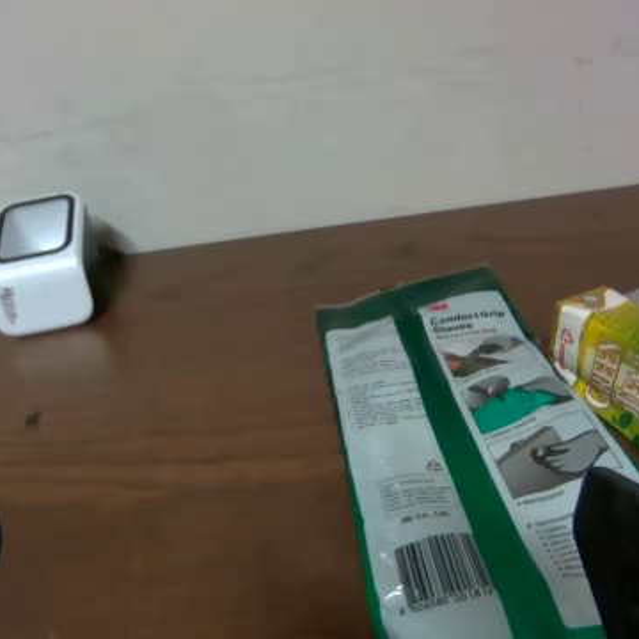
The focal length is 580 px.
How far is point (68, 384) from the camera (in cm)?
43.9
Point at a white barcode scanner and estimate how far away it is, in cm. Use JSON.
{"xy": [41, 240], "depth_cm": 50.6}
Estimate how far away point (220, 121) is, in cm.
56.1
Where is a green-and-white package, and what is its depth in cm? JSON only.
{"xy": [471, 435], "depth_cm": 31.1}
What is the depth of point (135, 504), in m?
0.325
